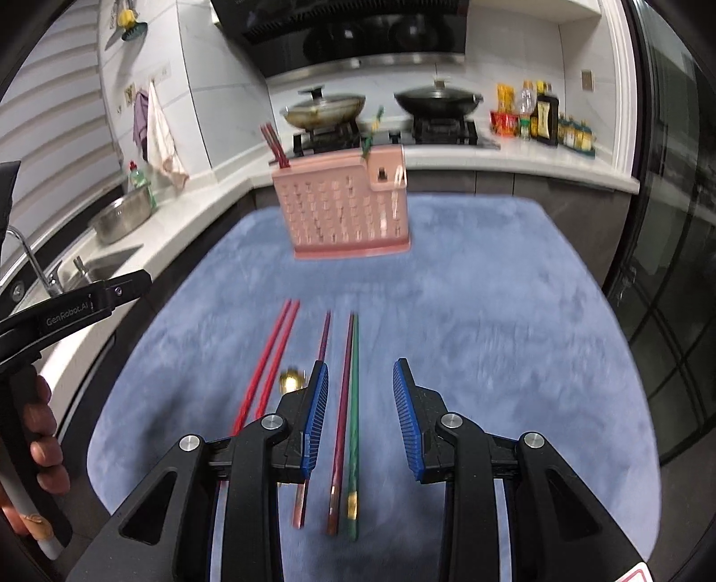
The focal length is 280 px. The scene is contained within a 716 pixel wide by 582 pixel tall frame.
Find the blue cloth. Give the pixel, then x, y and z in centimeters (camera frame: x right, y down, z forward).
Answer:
[492, 314], at (15.3, 1.5, 29.3)

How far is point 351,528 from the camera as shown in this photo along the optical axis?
0.514 ft

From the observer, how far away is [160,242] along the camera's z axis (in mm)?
480

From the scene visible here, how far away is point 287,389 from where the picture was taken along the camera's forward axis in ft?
0.827

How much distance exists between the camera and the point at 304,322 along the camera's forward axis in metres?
0.328

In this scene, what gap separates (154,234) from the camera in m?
0.539

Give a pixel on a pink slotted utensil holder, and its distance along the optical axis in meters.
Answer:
(345,211), 0.369 meters

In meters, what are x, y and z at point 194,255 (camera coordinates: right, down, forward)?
(-0.390, -0.108, 0.566)

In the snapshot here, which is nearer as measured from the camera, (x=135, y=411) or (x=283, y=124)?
(x=135, y=411)

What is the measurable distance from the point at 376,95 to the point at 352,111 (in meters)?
0.321

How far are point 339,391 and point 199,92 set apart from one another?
0.982 m

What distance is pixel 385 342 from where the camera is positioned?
0.289 metres

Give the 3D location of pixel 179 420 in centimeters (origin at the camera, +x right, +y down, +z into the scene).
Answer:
(-20.2, 13.4, 24.2)

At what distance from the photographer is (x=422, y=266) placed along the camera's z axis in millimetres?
375

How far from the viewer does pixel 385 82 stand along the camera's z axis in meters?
0.943

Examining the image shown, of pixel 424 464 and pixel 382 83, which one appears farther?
pixel 382 83

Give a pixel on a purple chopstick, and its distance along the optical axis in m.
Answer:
[326, 331], 0.311 m

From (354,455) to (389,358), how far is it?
0.104m

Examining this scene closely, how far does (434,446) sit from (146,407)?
35.8cm

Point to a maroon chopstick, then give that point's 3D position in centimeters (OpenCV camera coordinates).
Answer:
[343, 403], at (-1.5, 9.4, 24.3)
